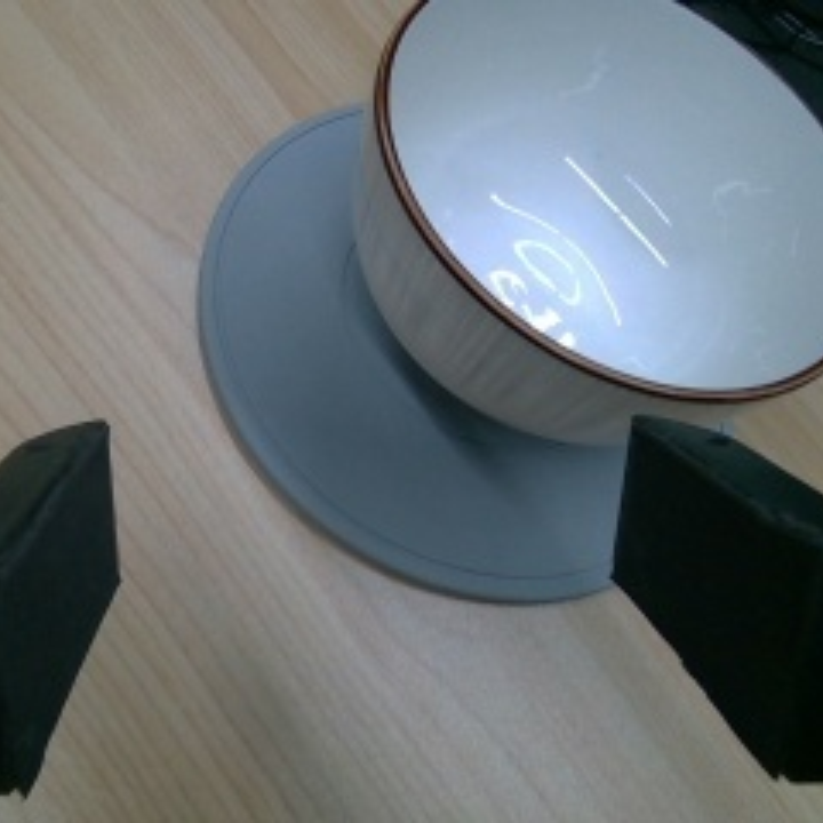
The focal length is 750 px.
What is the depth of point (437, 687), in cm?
17.3
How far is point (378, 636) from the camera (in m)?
0.175
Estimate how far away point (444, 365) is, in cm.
15.7
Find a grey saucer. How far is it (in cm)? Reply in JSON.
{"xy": [468, 505], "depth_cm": 18.8}
